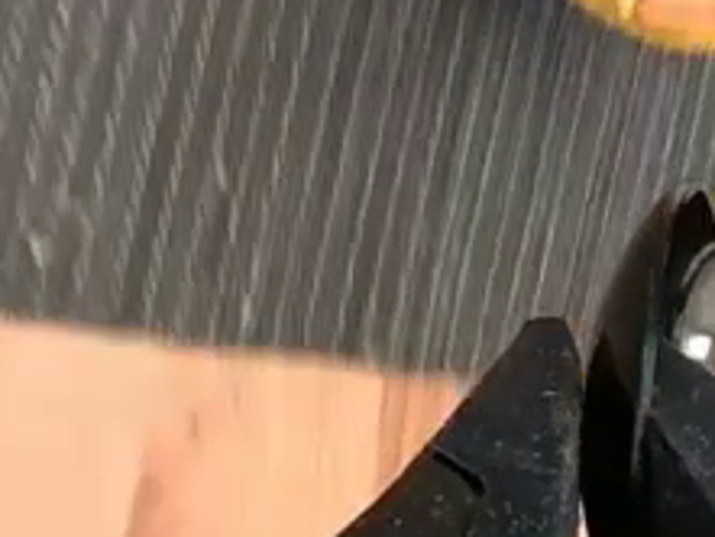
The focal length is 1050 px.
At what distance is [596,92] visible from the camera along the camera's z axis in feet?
0.928

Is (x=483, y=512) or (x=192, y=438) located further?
(x=192, y=438)

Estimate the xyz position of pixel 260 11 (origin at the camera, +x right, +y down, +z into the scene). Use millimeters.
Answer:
(-23, -61, 250)

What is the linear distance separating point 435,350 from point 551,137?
0.215 feet

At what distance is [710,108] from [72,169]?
0.580 ft

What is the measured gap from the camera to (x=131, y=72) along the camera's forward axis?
242 mm

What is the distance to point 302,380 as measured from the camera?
26.8 centimetres

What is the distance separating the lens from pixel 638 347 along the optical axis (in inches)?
3.72

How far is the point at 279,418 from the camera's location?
0.880ft

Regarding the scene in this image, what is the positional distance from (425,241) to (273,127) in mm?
50

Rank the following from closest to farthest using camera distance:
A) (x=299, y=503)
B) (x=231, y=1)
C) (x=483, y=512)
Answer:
(x=483, y=512)
(x=231, y=1)
(x=299, y=503)

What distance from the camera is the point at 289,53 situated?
254 mm

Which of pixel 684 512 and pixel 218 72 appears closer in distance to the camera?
pixel 684 512

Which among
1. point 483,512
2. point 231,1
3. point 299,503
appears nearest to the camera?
point 483,512

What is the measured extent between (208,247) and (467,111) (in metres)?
0.075

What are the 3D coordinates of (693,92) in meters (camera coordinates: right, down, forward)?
(0.098, -0.051, 0.294)

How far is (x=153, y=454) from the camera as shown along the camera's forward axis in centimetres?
25.9

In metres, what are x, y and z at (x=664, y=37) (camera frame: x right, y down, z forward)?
(0.069, -0.052, 0.226)

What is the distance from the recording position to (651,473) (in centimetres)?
8.0

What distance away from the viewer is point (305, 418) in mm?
271

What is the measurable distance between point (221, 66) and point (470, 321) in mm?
93

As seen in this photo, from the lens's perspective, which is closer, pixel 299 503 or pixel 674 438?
pixel 674 438
